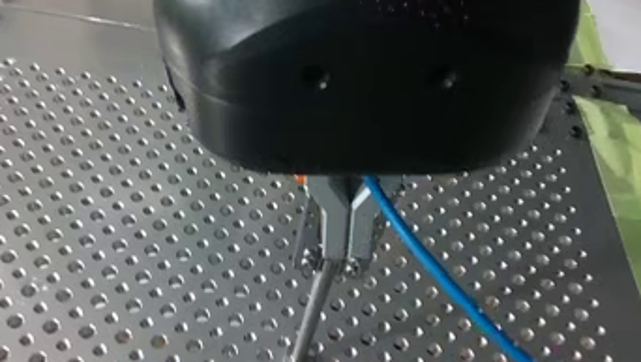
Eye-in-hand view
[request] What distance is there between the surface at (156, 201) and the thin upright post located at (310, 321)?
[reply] around 15.6 centimetres
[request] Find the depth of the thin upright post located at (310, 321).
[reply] around 27.7 centimetres
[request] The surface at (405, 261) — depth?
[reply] around 37.9 centimetres
